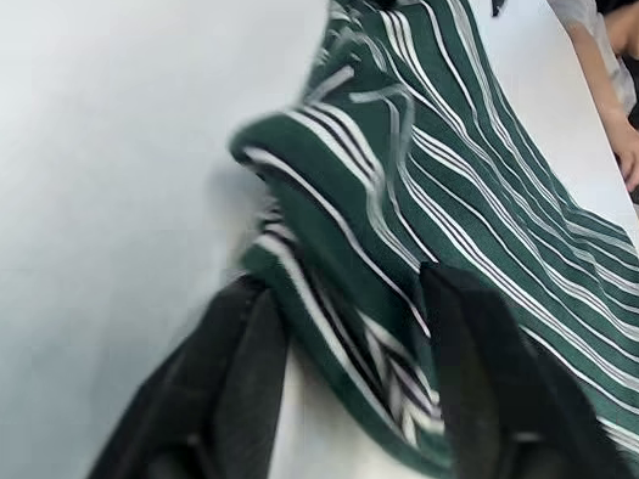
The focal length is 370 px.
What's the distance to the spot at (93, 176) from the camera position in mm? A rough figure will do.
86 millimetres

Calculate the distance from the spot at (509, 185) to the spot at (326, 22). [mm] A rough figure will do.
140 millimetres

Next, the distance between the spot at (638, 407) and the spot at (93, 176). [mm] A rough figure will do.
289 millimetres

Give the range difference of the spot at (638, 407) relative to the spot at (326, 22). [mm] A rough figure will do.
40 millimetres

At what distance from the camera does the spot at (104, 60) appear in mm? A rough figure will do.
100 millimetres

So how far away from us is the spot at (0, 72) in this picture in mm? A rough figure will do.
85 millimetres

